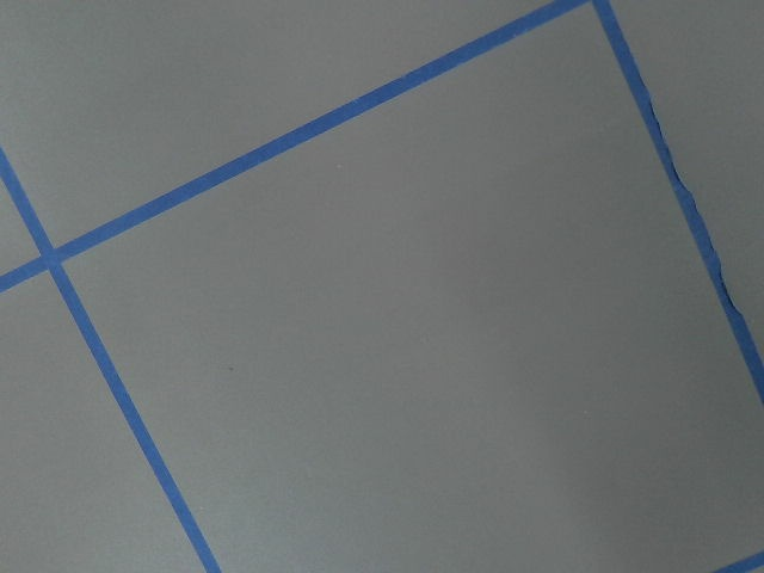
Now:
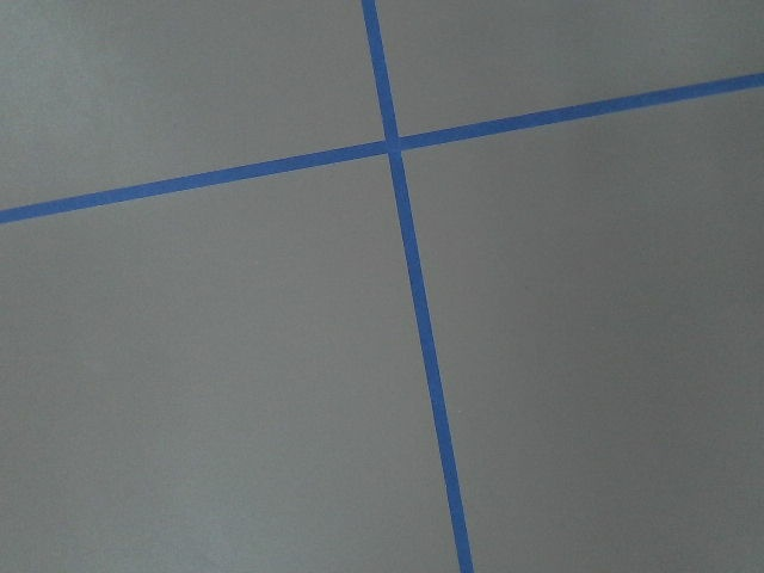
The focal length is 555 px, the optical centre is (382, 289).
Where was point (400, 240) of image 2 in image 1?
[90, 355]
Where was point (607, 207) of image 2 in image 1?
[289, 265]
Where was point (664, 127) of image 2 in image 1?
[325, 163]
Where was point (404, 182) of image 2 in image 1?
[74, 294]
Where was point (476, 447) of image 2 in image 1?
[231, 539]
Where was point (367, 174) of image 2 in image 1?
[35, 297]
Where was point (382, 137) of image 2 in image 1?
[37, 254]
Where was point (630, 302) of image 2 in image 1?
[342, 357]
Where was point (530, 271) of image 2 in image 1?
[231, 352]
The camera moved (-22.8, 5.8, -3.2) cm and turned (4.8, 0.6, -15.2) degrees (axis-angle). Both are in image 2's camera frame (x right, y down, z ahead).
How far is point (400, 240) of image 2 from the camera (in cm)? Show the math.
Match in image 1: (90, 355)
Lens distortion: small
With the camera's turn undone = (90, 355) rotated by (-4.8, -0.6, 15.2) degrees = (67, 321)
Shift in x = 67 - 400 = -333 px
Pixels from centre = 67 - 382 = -315 px
Depth = (focal length · move right - pixels from centre · move ahead) / shift = (555 · (-22.8) - (-315) · (-3.2)) / (-333) = (-12654 - 1008) / (-333) = -13662 / (-333) = 41.0 cm
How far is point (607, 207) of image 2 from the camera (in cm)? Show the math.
Match in image 1: (289, 265)
Lens distortion: small
With the camera's turn undone = (289, 265) rotated by (-4.8, -0.6, 15.2) degrees = (287, 287)
Shift in x = 287 - 607 = -320 px
Pixels from centre = 287 - 382 = -95 px
Depth = (focal length · move right - pixels from centre · move ahead) / shift = (555 · (-22.8) - (-95) · (-3.2)) / (-320) = (-12654 - 304) / (-320) = -12958 / (-320) = 40.5 cm
